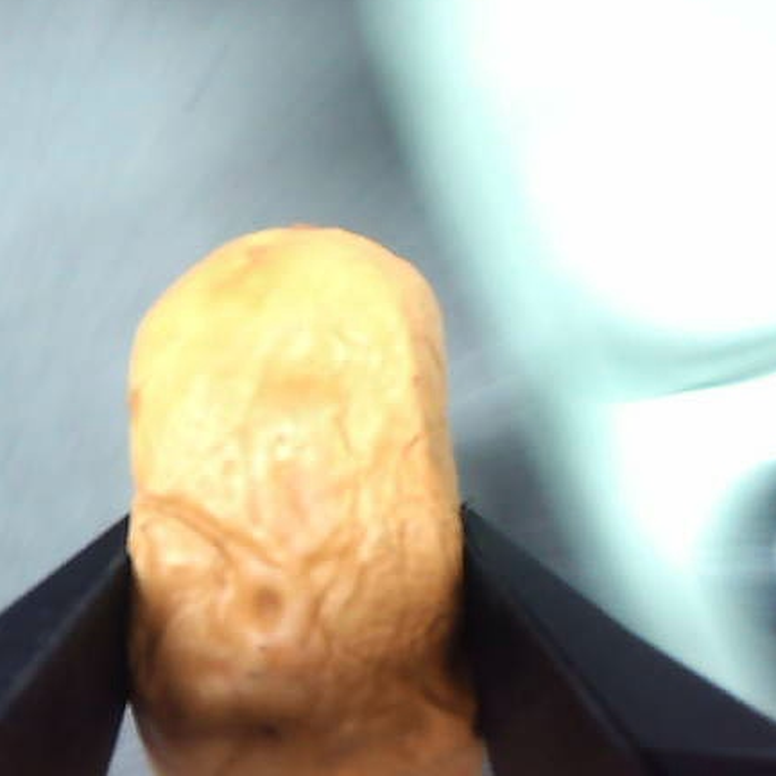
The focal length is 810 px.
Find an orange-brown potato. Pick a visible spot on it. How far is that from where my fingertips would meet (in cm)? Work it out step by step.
Where the fingertips would meet: pixel (301, 536), depth ≈ 12.3 cm
Orange-brown potato: pixel (294, 525), depth ≈ 9.2 cm
Ahead = object depth − fingertip depth = 9.2 − 12.3 = -3.1 cm
Right of the fingertips ≈ -0.1 cm
Down from the fingertips ≈ -0.9 cm
Straight-line distance = √(ahead² + right² + down²) = √((-3.1)² + (-0.1)² + (-0.9)²) = 3.2 cm
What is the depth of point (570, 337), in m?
0.193
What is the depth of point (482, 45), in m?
0.192
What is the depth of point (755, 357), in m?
0.184
